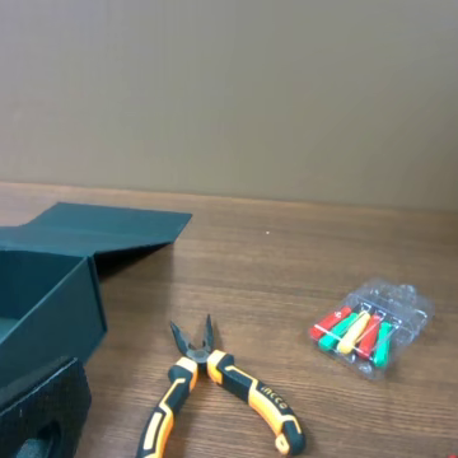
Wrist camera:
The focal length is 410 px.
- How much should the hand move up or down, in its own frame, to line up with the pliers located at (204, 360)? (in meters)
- down 0.155 m
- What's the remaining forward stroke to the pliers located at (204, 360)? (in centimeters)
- approx. 17.6 cm
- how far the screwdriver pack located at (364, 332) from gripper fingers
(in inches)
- approx. 10.8 in
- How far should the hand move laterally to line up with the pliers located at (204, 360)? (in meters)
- left 0.067 m
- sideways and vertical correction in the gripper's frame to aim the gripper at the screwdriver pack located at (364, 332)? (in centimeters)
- right 6.4 cm and down 15.8 cm
